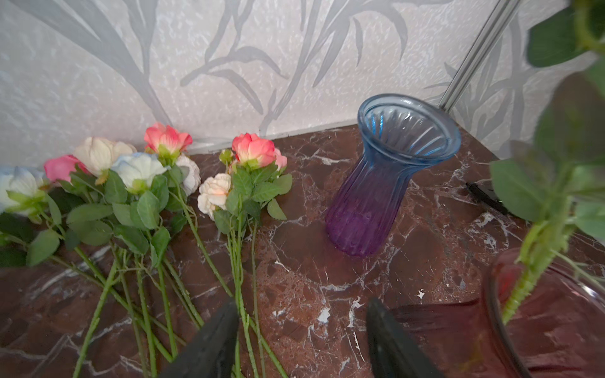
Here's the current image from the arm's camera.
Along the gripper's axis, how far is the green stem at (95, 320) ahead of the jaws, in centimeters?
The approach depth from the fingertips to the green stem at (95, 320) is about 11.2 cm.
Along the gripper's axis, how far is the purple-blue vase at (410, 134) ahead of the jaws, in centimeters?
The approach depth from the fingertips to the purple-blue vase at (410, 134) is about 18.4 cm.
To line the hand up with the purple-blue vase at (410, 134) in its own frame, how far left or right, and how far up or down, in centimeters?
The in-plane displacement from the gripper axis to the purple-blue vase at (410, 134) amounts to 13.0 cm to the right and 2.9 cm up.
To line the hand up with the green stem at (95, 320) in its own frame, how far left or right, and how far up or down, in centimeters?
The sideways and vertical offset from the gripper's axis to the green stem at (95, 320) is 26.1 cm to the left and 17.4 cm down.
